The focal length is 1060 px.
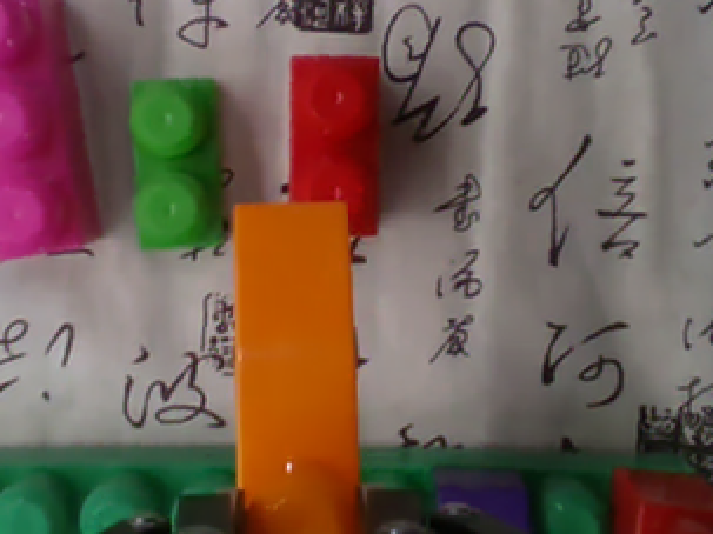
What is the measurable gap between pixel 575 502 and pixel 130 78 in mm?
223

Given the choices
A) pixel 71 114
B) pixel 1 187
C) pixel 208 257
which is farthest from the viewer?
pixel 208 257

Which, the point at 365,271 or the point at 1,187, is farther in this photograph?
the point at 365,271

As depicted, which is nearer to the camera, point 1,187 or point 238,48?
point 1,187

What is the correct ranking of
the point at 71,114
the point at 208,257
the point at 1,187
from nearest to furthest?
the point at 1,187, the point at 71,114, the point at 208,257

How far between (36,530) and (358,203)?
0.16m

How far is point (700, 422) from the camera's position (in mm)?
418

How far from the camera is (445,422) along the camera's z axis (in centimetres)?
41.5

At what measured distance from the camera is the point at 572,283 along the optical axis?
41.2cm

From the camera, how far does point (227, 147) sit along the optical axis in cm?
40.2

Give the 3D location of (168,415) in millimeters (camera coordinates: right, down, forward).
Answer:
(-72, 57, 409)

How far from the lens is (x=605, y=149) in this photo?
0.41 m

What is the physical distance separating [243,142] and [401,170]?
61 mm

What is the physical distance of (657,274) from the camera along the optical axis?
0.41 metres

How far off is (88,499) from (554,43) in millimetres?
241

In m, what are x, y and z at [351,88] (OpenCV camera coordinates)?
(-0.002, -0.059, 0.346)

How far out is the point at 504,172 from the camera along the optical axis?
0.41 m

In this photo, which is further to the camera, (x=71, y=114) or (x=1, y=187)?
(x=71, y=114)

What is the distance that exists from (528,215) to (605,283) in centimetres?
4.0

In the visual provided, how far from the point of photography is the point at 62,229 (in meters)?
0.36

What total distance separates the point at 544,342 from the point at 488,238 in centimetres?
4.5

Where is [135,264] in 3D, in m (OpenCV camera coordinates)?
(-0.085, -0.001, 0.405)

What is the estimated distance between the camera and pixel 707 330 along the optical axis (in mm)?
415
